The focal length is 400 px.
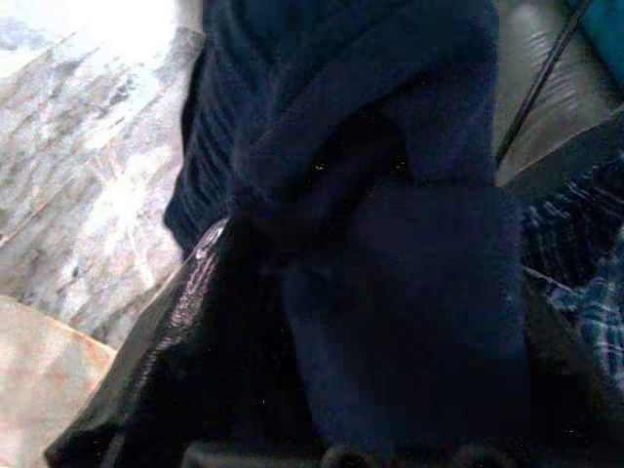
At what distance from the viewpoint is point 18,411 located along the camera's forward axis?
24.59 inches

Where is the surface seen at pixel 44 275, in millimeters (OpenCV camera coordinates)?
(-492, 84, 729)

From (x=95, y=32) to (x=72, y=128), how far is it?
0.337 meters

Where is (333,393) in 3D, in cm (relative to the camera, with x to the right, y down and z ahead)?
(0.4, 3.0, 7.2)

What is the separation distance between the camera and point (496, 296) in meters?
0.061

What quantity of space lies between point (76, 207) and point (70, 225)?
0.044 metres

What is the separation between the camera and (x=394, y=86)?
6.3 cm

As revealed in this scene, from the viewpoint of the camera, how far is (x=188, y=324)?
64 millimetres

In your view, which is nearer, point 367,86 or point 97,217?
point 367,86

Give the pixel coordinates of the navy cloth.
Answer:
(390, 292)

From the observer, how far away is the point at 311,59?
0.067 m

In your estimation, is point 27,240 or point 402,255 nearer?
point 402,255

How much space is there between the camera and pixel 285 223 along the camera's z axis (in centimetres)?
7.9

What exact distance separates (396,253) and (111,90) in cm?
109.3

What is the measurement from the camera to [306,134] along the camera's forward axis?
0.071 meters

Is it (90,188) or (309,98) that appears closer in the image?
(309,98)

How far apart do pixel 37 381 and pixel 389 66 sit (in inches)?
31.25

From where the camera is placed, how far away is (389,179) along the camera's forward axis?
69mm
